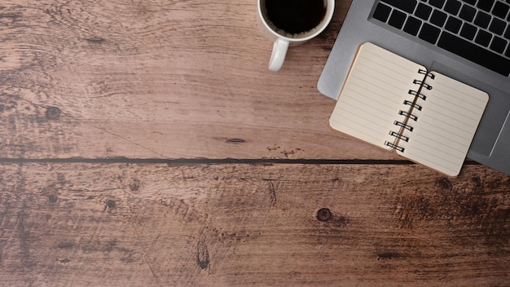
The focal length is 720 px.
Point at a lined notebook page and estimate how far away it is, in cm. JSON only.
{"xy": [374, 94], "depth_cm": 82.8}
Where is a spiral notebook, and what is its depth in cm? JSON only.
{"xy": [409, 110], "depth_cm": 83.1}
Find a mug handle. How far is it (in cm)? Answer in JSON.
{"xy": [278, 55], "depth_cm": 78.3}
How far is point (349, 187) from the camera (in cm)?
85.4
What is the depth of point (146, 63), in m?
0.835
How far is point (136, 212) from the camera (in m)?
0.840
